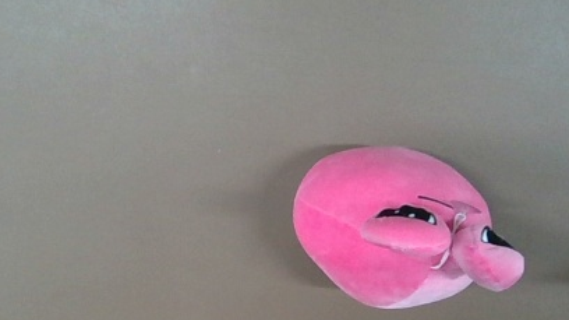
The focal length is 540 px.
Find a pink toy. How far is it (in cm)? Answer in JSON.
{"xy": [392, 221], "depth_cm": 40.0}
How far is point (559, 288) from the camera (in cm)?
57.3
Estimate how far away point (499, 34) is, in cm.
50.4
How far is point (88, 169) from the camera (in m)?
0.580
